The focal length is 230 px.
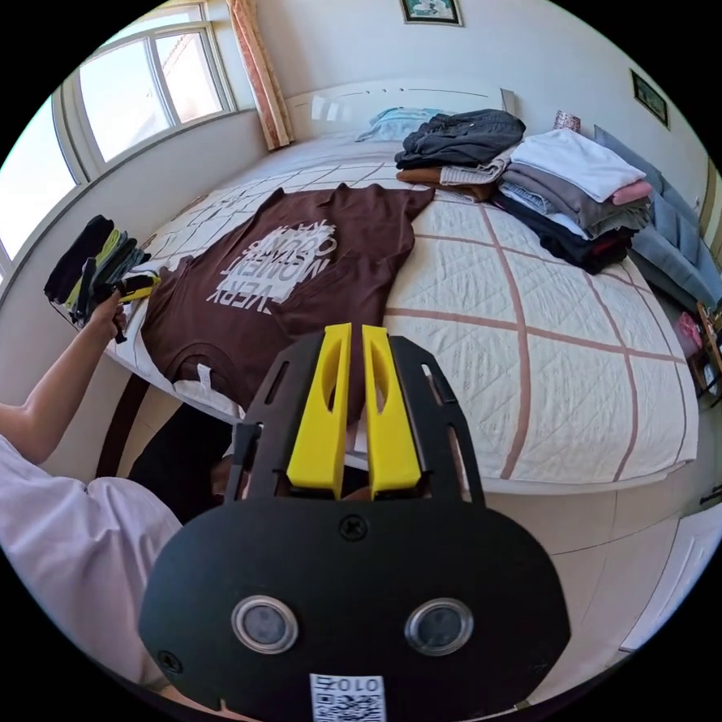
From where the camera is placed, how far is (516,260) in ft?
0.895

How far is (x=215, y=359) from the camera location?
0.841 ft

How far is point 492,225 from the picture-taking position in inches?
13.04

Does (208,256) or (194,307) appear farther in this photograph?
(208,256)

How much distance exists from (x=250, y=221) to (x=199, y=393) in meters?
0.408

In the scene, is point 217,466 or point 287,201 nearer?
point 217,466

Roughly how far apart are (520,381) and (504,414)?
0.037m

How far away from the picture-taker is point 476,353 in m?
0.209

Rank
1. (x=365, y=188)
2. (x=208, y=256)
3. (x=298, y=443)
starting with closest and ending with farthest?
1. (x=298, y=443)
2. (x=208, y=256)
3. (x=365, y=188)

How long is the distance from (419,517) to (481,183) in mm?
542

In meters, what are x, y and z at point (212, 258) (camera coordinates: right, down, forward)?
(-0.300, -0.206, 0.374)

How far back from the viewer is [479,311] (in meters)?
0.231

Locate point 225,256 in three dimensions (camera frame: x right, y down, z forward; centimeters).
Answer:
(-26.6, -20.3, 37.2)

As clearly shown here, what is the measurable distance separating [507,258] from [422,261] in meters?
0.135

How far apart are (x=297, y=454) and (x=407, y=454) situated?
34 millimetres

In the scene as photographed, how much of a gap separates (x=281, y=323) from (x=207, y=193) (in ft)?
4.250

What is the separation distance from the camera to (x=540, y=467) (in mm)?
167

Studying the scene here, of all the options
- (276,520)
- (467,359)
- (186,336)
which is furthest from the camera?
(186,336)

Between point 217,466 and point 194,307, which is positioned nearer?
point 194,307

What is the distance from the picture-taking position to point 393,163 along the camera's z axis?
1.995 ft

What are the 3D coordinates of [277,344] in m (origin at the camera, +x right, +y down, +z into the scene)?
(-0.095, -0.019, 0.249)

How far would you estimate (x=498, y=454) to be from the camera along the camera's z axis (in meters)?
0.180

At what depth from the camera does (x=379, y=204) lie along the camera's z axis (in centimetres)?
39.3
